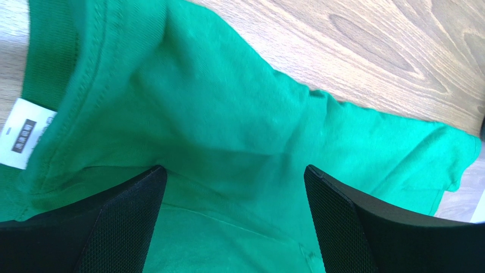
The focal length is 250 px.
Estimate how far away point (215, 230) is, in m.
0.191
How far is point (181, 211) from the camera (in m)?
0.173
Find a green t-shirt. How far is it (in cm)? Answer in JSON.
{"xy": [167, 97], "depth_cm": 13.7}
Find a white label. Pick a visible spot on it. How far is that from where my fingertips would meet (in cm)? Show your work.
Where the fingertips would meet: at (234, 171), depth ≈ 14.9 cm
White label: at (31, 118), depth ≈ 11.4 cm
Forward = object depth - fingertip depth = 11.4 - 14.9 = -3.5 cm
Right of the fingertips ≈ -9.4 cm
Down from the fingertips ≈ -2.9 cm
Distance = sqrt(forward^2 + right^2 + down^2) = sqrt((-3.5)^2 + (-9.4)^2 + (-2.9)^2) = 10.4 cm
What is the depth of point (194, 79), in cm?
14.0
